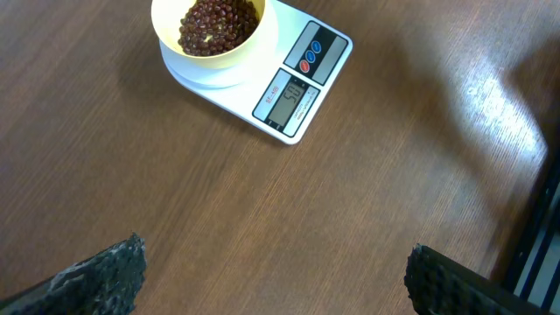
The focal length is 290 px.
**Question:** What's the camera's distance to point <48, 93>? Answer in metres.
**Answer:** 0.375 meters from the camera.

**Question:** What is the depth value of point <523, 26>? Answer in metres.
**Answer:** Close to 0.353 meters.

**Question:** please estimate depth for point <101, 191>
Answer in metres.
**Answer:** Point <101, 191> sits about 0.342 meters away.

**Question:** From the camera's point of view, which is nearer: point <83, 87> or point <440, 201>?
**Answer:** Point <440, 201> is nearer the lens.

**Question:** distance point <440, 201> and point <101, 191>
Answer in metres.
**Answer:** The distance is about 0.396 meters.

**Question:** Work out how far point <132, 72> is from the camera's viewpoint. Answer in metres.
**Answer:** Around 0.374 meters.

**Question:** What distance is point <272, 56> from the camera at? Answer in metres.
**Answer:** The camera is 0.338 meters from point <272, 56>.

**Question:** Determine the distance from point <48, 93> to point <83, 87>. Answer in metres.
**Answer:** Roughly 0.049 meters.

